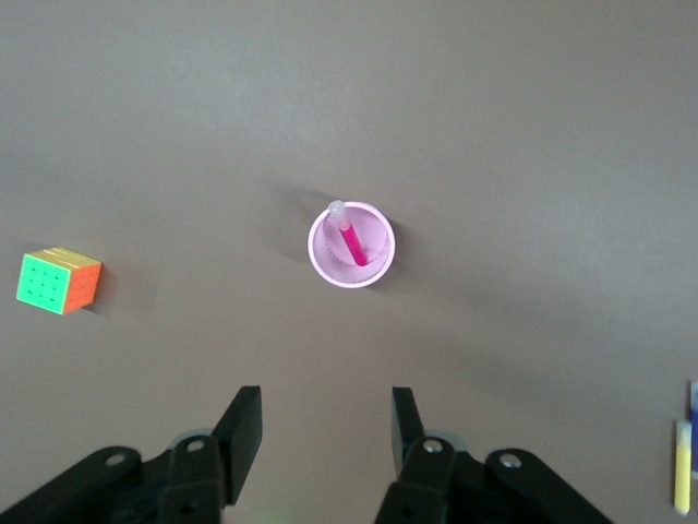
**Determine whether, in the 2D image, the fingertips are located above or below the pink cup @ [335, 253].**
below

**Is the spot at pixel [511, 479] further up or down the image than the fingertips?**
down

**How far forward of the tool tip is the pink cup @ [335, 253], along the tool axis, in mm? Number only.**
376

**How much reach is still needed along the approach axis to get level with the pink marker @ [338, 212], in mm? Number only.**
264

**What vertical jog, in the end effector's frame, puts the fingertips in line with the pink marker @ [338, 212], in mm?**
up by 93

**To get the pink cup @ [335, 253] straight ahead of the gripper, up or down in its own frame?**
up

